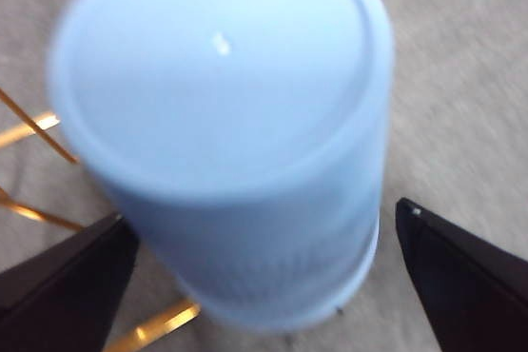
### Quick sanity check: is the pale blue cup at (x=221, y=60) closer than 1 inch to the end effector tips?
No

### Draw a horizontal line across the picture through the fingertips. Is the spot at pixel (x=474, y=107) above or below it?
Above

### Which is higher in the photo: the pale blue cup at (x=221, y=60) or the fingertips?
The pale blue cup at (x=221, y=60)

